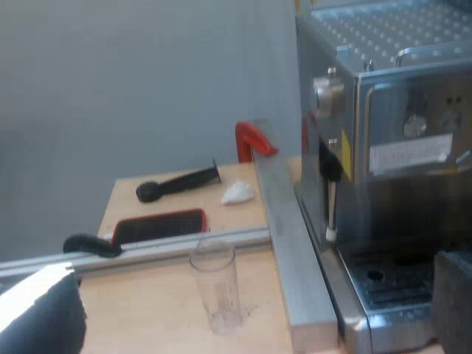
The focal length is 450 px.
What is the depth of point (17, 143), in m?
1.173
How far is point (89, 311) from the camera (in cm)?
60.2
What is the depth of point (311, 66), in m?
0.487
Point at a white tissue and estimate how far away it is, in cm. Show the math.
Location: (240, 192)
Endpoints: (229, 203), (249, 184)
Size in the image = sqrt((249 - 229)^2 + (203 - 184)^2) = 28 px
Physical size ≈ 4.8 cm
Depth = focal length * physical size / size in the image = 450 * 4.8 / 28 = 77.1 cm
